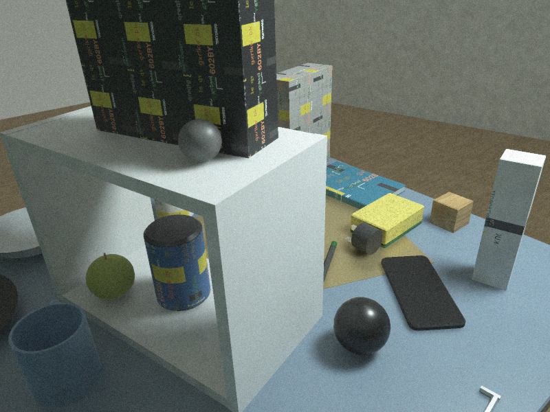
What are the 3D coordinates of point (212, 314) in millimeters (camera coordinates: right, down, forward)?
(-82, 142, 572)

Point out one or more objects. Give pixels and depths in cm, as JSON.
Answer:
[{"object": "book", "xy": [357, 185], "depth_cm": 88.5}, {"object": "box", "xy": [507, 217], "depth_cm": 56.9}, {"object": "sponge", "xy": [390, 217], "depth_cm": 72.8}, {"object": "ball", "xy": [199, 140], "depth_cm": 38.5}]

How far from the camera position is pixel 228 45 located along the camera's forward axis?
37.0cm

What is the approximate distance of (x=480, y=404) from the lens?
0.460 meters

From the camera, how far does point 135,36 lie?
415 mm

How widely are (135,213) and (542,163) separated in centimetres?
56.9

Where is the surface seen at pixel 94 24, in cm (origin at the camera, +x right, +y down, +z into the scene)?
(-17.9, -18.0, 43.2)

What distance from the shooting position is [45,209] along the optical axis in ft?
1.843

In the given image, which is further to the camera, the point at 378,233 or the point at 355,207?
the point at 355,207

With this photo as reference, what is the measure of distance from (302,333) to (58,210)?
357mm

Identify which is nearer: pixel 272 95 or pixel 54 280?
pixel 272 95

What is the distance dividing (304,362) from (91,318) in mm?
291

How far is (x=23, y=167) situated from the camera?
52.4 cm

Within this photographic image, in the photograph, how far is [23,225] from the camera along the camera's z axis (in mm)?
791

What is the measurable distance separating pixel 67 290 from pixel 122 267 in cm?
10.3

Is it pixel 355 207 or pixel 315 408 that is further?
pixel 355 207

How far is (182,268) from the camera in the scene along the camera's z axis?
0.543m

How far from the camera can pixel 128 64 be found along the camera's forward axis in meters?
0.434
